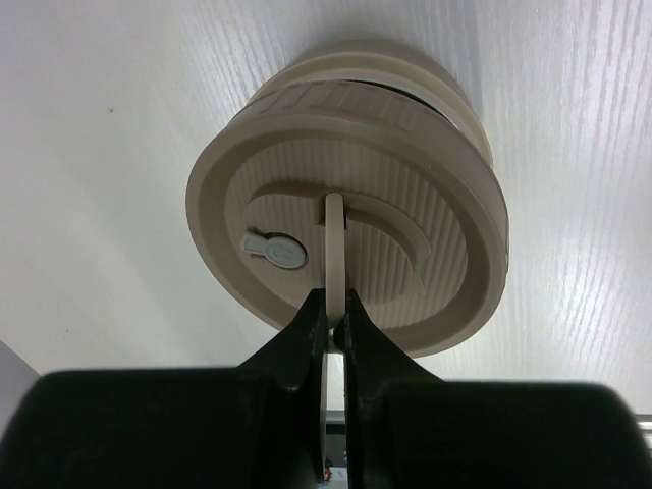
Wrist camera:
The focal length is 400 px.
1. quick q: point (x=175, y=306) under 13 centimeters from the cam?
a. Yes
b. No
b.
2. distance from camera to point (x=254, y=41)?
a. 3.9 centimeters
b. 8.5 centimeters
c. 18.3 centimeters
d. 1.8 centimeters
c.
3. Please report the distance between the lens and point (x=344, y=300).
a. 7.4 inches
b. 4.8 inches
b.
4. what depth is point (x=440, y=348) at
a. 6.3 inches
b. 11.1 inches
a.
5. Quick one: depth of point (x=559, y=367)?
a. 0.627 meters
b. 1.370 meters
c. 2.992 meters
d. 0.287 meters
d.
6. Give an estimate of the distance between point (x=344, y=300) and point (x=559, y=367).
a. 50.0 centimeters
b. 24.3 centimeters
b.
